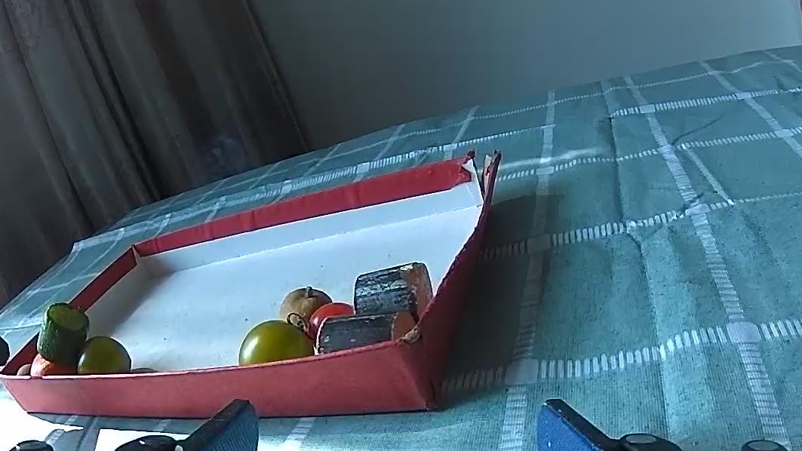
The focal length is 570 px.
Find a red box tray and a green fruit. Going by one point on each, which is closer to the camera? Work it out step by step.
Red box tray: pixel (179, 297), depth ≈ 41.4 cm
Green fruit: pixel (272, 342), depth ≈ 24.8 cm
Compare the depths: 24.8 < 41.4
Closer to the camera: green fruit
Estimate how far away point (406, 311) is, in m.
0.240
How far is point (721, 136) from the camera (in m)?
0.346
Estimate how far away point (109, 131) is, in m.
1.010
